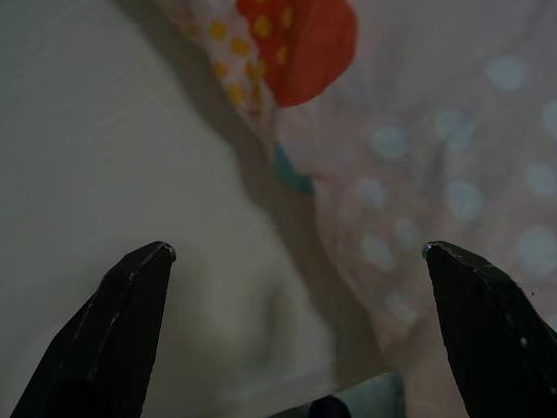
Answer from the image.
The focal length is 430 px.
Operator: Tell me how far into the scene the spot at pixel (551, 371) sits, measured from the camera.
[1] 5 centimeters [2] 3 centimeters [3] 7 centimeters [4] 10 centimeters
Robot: 3
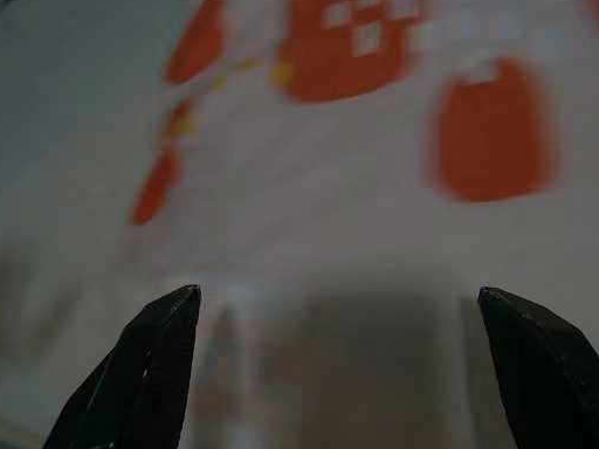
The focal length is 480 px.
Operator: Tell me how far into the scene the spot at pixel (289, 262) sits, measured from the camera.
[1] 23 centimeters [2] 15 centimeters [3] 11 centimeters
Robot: 2
